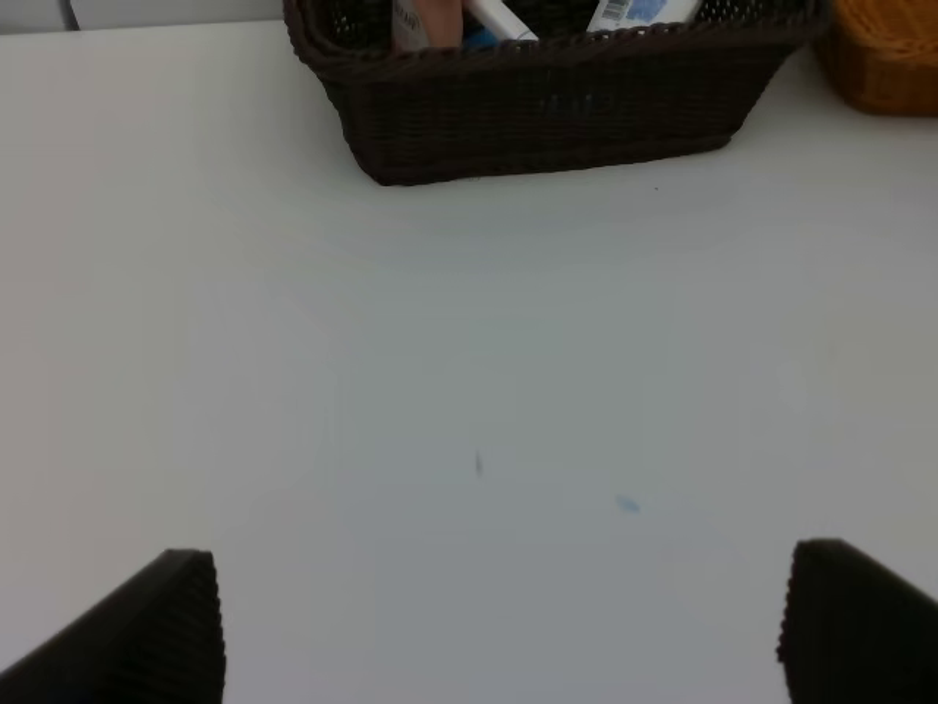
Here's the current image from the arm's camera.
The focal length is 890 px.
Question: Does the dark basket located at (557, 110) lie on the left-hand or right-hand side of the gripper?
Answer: Right

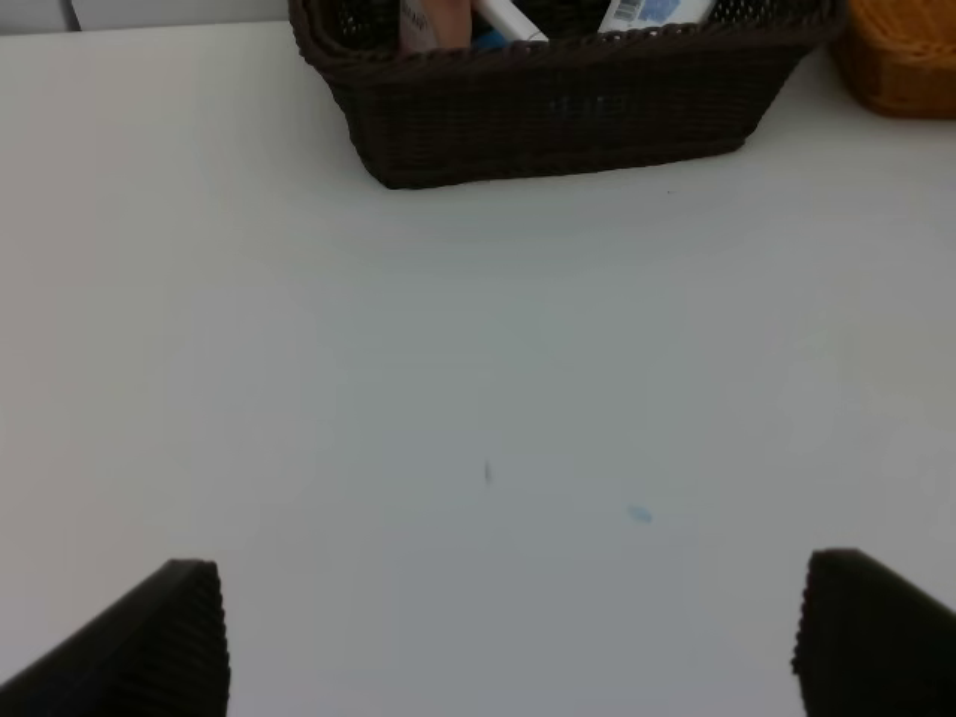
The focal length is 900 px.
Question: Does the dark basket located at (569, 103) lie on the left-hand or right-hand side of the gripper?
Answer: Right

